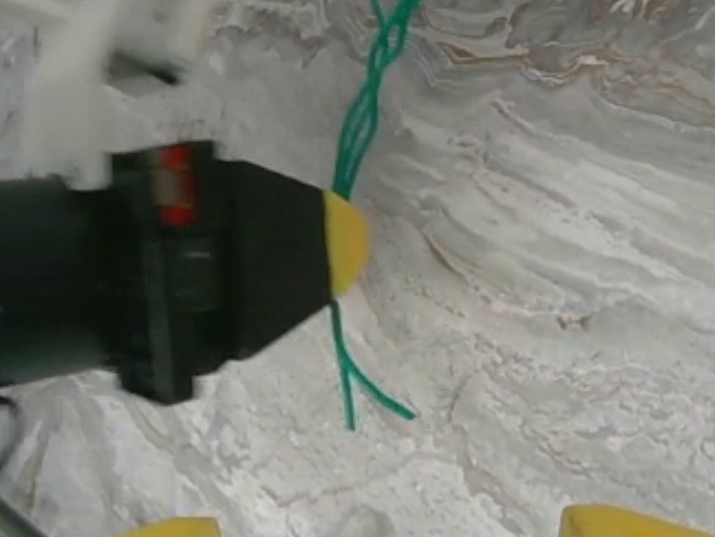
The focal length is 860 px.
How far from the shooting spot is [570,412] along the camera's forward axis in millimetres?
268

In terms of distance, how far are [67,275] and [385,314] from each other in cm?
13.8

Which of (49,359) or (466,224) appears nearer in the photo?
(49,359)

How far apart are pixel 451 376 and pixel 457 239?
0.161 feet

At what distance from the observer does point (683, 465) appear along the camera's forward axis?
24.2cm

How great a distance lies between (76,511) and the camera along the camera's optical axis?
1.402 ft

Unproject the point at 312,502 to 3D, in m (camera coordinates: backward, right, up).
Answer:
(-0.329, -0.017, -0.088)

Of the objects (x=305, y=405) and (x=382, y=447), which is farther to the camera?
(x=305, y=405)

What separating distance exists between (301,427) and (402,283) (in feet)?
0.23

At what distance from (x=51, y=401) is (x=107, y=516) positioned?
84 mm

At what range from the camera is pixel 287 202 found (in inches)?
9.90

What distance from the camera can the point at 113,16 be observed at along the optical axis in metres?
0.23

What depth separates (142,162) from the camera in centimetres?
21.9

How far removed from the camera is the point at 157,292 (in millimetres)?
216

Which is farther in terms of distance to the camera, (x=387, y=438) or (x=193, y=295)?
(x=387, y=438)

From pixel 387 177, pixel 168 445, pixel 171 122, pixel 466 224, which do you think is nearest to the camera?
pixel 466 224

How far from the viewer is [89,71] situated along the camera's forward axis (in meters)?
0.23

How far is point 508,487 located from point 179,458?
0.17 metres

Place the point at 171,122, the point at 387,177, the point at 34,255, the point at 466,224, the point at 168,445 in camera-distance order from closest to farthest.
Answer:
the point at 34,255 < the point at 466,224 < the point at 387,177 < the point at 168,445 < the point at 171,122

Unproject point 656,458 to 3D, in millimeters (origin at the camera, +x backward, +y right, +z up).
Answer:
(-247, 86, -54)

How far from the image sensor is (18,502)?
0.46 m

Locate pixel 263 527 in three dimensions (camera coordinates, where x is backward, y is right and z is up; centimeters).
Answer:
(-34.2, -3.7, -10.1)

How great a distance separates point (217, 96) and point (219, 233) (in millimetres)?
217
